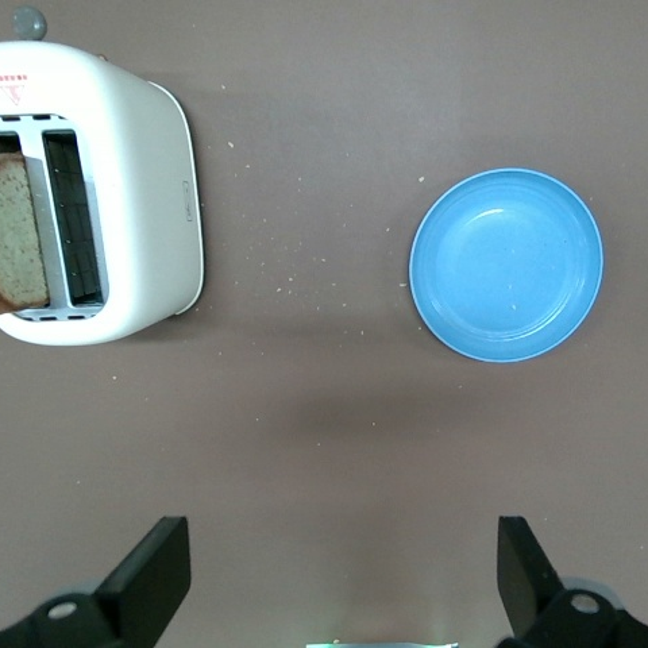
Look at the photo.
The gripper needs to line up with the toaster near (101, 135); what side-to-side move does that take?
Left 0.190 meters.
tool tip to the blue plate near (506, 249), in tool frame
Right 0.144 meters / up 0.113 meters / forward 0.394 meters.
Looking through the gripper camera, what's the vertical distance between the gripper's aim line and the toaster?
Up 0.183 meters.
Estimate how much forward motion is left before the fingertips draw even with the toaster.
0.227 meters.
